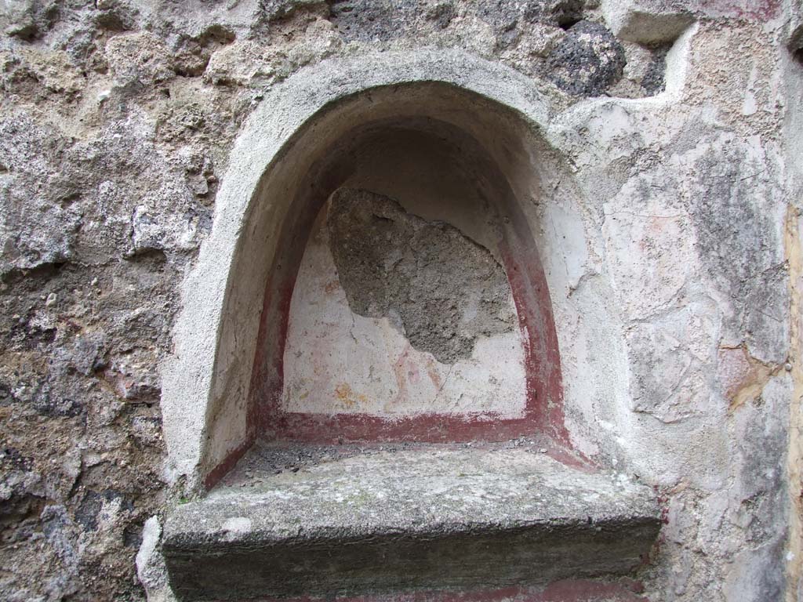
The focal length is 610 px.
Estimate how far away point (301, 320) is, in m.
0.792
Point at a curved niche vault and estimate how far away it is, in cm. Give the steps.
Location: (372, 273)
Edges: (208, 485), (520, 80)
Size in pixels = sqrt((520 - 208)**2 + (485 - 80)**2) = 511 px
Physical size ~ 65.2 cm
Distance = focal length * physical size / size in pixels = 610 * 65.2 / 511 = 77.8 cm
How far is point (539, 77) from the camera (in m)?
0.654
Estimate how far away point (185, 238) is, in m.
0.614
